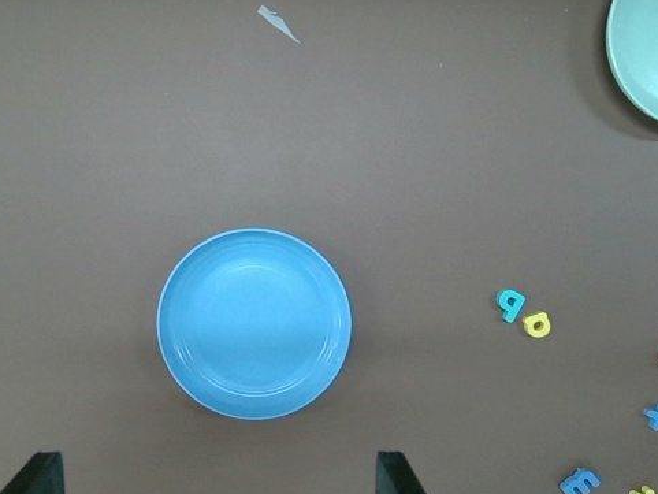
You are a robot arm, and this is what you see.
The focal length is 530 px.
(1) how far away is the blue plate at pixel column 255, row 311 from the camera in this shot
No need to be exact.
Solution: roughly 56 centimetres
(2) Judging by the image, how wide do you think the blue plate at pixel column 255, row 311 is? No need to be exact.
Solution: roughly 20 centimetres
